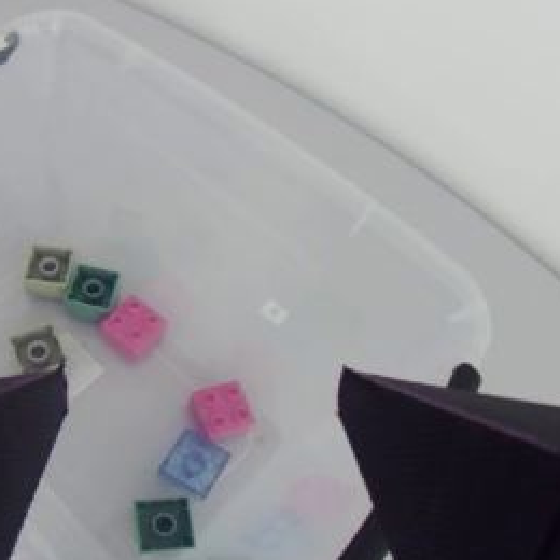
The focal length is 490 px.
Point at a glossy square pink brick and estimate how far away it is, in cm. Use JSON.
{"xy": [134, 326], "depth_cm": 31.3}
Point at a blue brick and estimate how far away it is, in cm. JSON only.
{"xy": [192, 466], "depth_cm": 26.5}
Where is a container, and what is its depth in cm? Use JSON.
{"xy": [44, 141], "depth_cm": 30.0}
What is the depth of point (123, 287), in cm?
34.0
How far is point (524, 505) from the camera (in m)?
0.046
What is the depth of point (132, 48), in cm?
23.4
